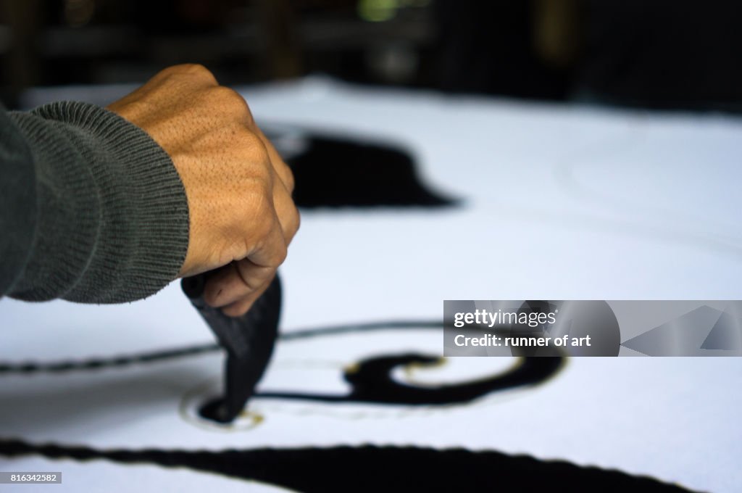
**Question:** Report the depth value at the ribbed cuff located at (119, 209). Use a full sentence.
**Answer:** The photo places the ribbed cuff located at (119, 209) at a depth of 500mm.

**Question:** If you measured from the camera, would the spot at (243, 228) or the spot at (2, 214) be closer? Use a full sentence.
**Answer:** The nearer to the camera, of the spot at (243, 228) and the spot at (2, 214), is the spot at (2, 214).

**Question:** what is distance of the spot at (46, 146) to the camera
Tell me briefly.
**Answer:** The spot at (46, 146) appears at a camera distance of 490mm.

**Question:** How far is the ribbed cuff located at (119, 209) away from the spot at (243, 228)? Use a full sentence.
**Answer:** The distance of the ribbed cuff located at (119, 209) from the spot at (243, 228) is about 61mm.

